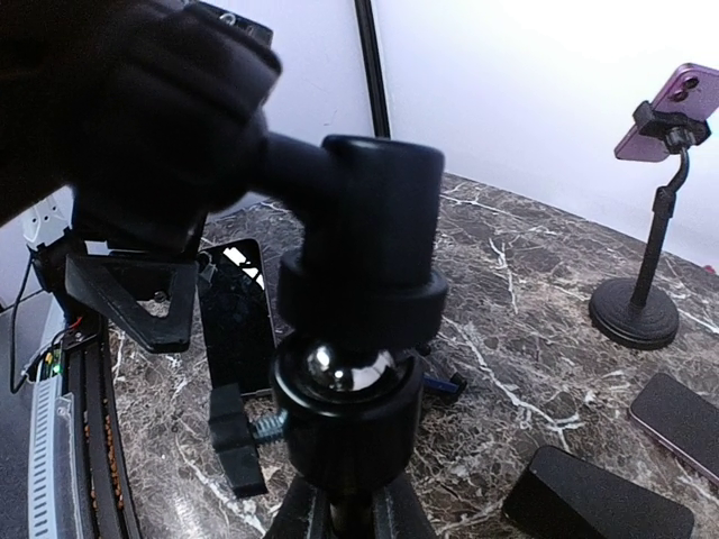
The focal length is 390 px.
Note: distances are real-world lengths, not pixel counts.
Any idea how far the spot at pixel [480, 113] is from the spot at pixel [111, 509]?
820 mm
Can you see whether the spot at pixel [480, 113] or the spot at pixel [184, 403] is farther from the camera?
the spot at pixel [480, 113]
Order the spot at pixel [517, 311] and the spot at pixel [111, 509] by distance to the camera: which is closest?
the spot at pixel [111, 509]
How far from the camera would you say the spot at pixel [490, 179] is?
732 mm
How far is the spot at pixel [490, 179] to the spot at pixel [437, 16]?
355 mm
Can you tell how far the spot at pixel [494, 79] is from the camera?
617 mm
Give an estimate of the distance between the spot at pixel [494, 79] and the spot at pixel [184, 403].
707 mm
